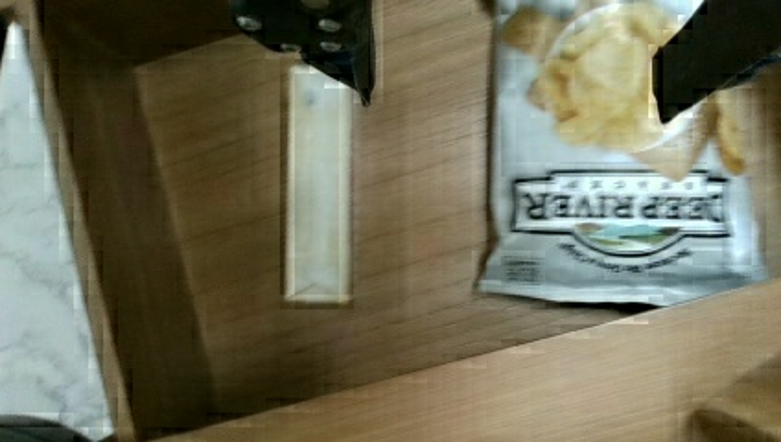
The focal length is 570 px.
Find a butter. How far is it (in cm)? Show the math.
Position in the image: (317, 185)
Edge pixels: (287, 184), (351, 186)
Size in the image = √((351 - 287)² + (186 - 184)²) = 64 px
Real size ≈ 3.2 cm
Distance = focal length × real size / size in the image = 570 × 3.2 / 64 = 28.5 cm
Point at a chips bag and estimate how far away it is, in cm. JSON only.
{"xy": [625, 185], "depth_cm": 26.0}
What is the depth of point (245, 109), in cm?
32.0
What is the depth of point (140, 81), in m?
0.33
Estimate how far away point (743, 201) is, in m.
0.27
